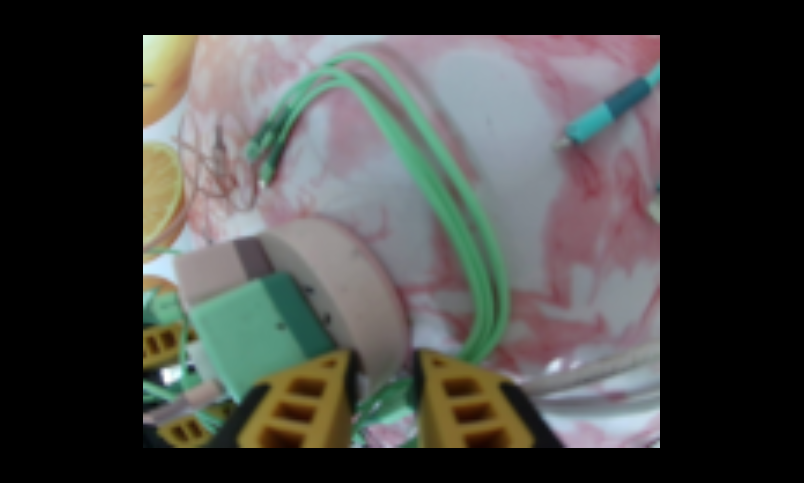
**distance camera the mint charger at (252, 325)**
around 3.3 inches

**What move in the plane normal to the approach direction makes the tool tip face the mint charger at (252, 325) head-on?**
left: 2.0 inches and up: 0.7 inches

